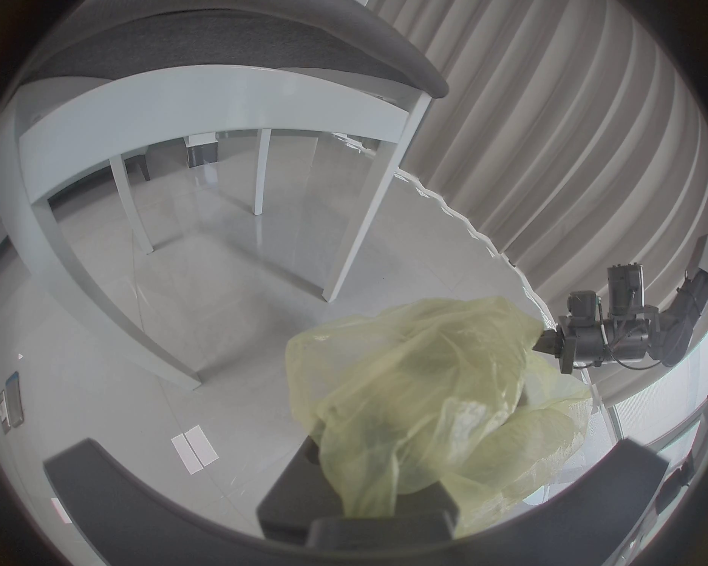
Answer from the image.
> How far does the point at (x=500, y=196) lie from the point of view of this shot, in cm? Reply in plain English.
The range from the camera to the point at (x=500, y=196) is 93.7 centimeters.
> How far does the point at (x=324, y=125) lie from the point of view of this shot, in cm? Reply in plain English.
The range from the camera to the point at (x=324, y=125) is 12.7 centimeters.
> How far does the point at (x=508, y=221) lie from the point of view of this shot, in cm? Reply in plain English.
The range from the camera to the point at (x=508, y=221) is 97.3 centimeters.
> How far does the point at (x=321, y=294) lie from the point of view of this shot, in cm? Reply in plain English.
The range from the camera to the point at (x=321, y=294) is 46.2 centimeters.
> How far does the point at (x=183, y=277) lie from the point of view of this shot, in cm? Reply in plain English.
The range from the camera to the point at (x=183, y=277) is 36.5 centimeters.
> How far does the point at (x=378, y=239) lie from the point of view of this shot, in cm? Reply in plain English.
The range from the camera to the point at (x=378, y=239) is 69.5 centimeters.
